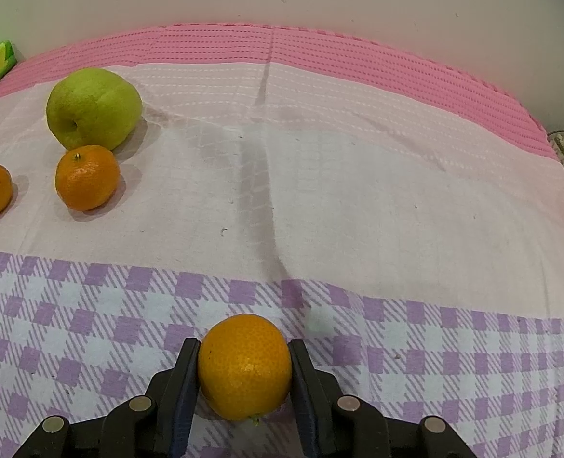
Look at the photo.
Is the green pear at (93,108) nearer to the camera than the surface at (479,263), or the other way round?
The green pear at (93,108)

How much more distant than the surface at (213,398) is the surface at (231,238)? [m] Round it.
0.06 meters

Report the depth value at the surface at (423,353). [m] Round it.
0.13 meters

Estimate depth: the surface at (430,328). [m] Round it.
0.14 meters

